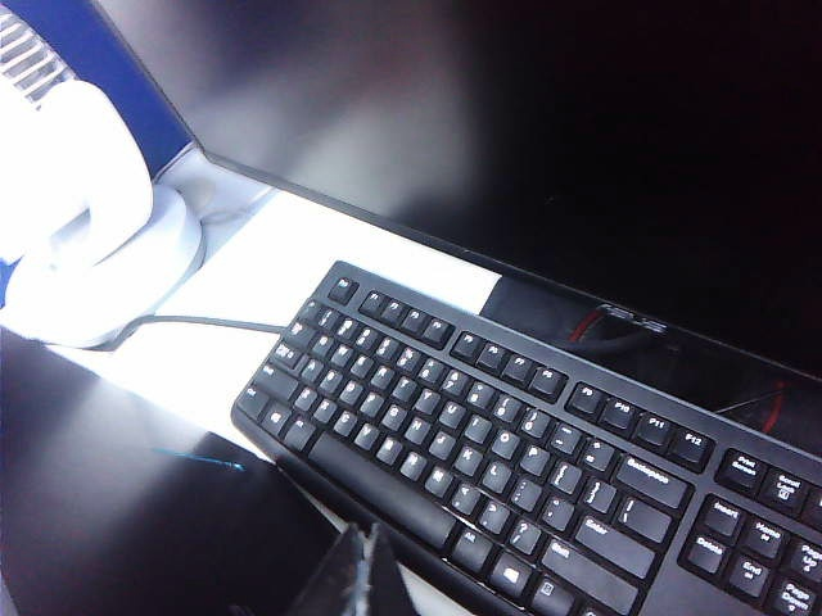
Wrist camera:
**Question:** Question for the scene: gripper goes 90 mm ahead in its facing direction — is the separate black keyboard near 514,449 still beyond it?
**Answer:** Yes.

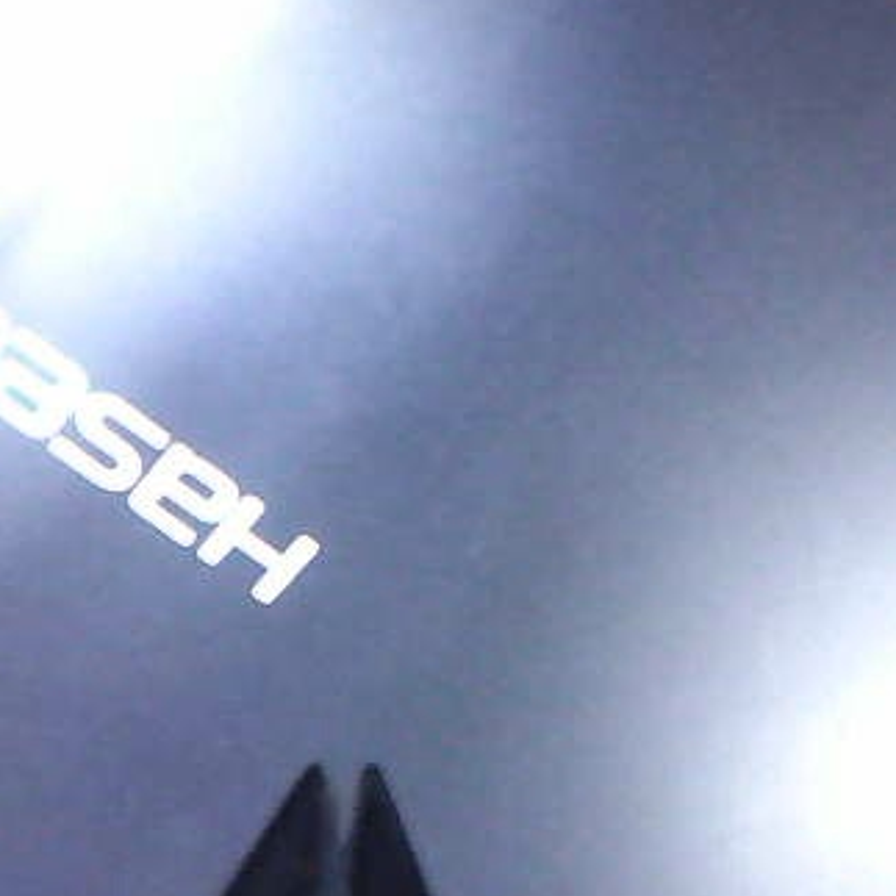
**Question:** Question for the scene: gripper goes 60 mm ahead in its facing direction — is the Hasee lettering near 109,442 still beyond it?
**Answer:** No.

